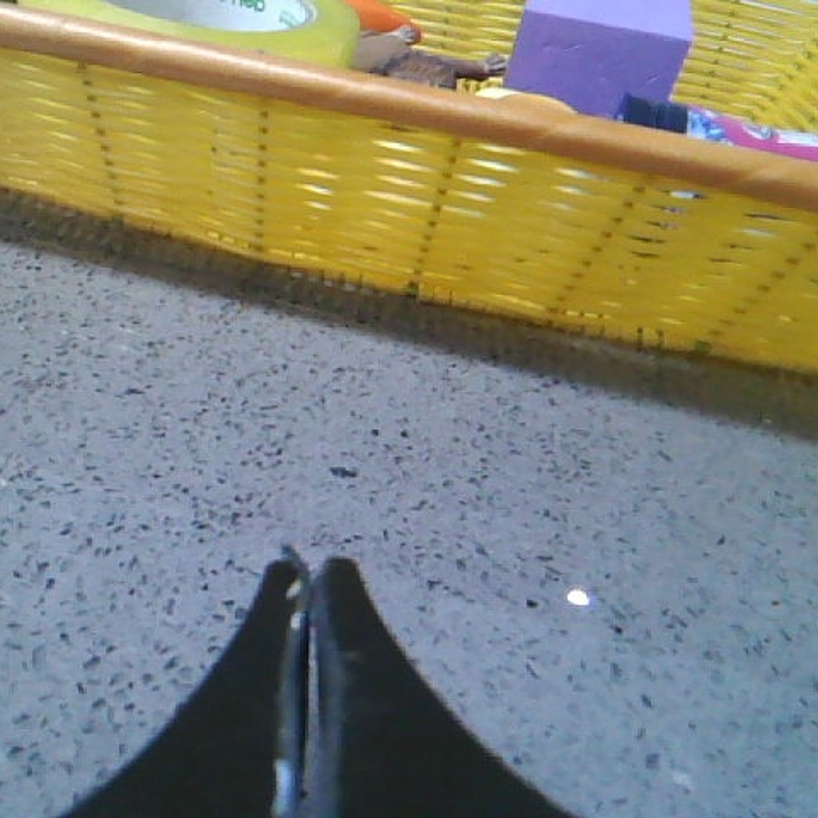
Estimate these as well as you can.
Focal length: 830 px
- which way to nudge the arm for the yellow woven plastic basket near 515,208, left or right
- Right.
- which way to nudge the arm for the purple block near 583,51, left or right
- Right.
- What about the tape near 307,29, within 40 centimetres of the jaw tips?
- Yes.
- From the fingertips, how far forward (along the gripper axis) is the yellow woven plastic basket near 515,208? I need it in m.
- About 0.111 metres.
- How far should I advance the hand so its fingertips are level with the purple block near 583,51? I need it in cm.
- About 24.1 centimetres.
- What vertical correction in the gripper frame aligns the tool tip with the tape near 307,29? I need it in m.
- Up by 0.085 metres.
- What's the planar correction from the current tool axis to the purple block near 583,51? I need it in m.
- Right by 0.105 metres and up by 0.079 metres.
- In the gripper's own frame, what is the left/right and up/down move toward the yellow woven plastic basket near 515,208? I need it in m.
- Right by 0.051 metres and up by 0.040 metres.
